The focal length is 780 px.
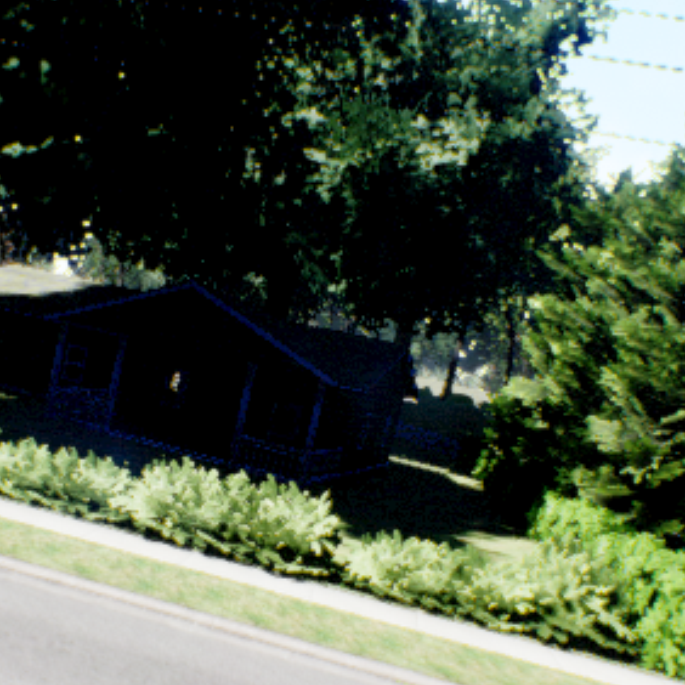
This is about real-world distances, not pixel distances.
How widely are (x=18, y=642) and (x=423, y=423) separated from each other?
187 ft

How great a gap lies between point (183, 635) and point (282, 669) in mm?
1382

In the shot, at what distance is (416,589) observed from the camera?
13422mm

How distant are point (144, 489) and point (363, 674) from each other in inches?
242

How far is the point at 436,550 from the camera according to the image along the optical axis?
14.4 m

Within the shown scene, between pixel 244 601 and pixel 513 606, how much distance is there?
16.2ft

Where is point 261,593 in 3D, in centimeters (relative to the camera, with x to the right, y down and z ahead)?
(-131, 401, 1186)

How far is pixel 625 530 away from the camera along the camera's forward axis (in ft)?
61.5

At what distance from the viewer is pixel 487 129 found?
40.3 meters

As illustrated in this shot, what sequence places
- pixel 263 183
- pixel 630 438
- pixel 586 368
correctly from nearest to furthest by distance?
pixel 630 438
pixel 586 368
pixel 263 183

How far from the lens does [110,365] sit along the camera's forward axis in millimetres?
32557

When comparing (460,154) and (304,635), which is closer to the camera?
(304,635)

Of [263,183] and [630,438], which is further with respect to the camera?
[263,183]

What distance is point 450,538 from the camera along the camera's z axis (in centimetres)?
2218

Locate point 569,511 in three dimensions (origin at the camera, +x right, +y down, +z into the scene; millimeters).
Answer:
(5940, 4599, 21082)

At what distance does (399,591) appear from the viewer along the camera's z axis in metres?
13.5

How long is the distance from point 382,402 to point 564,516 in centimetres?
1420

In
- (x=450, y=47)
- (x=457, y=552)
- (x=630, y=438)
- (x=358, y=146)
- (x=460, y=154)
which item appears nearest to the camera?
(x=457, y=552)

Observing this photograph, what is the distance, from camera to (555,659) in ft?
40.5

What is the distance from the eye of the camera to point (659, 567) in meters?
14.3

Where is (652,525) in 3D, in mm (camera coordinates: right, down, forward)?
(8999, 5534, 23561)

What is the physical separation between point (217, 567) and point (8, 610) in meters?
4.41
